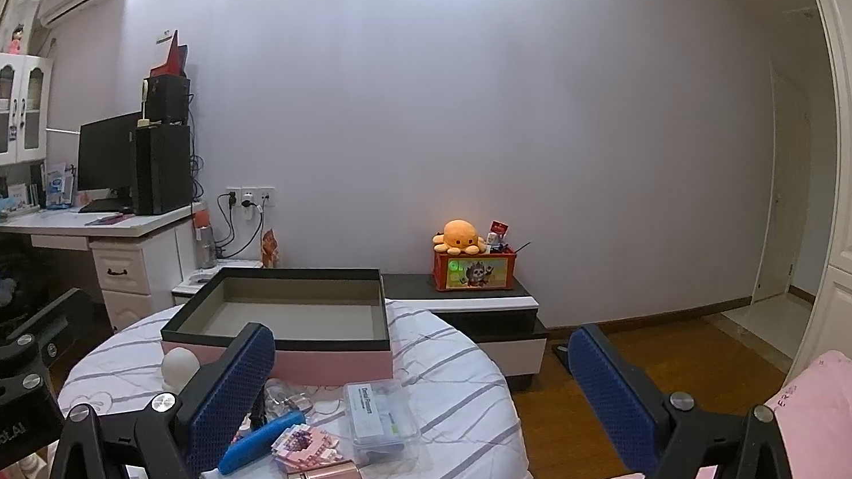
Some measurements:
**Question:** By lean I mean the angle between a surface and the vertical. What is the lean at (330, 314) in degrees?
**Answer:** 89°.

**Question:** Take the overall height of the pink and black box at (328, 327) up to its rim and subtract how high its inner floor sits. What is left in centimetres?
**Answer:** 5.2 cm.

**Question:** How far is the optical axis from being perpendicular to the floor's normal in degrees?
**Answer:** 15°.

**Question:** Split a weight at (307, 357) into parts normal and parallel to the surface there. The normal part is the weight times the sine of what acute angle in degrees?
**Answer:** 5°.

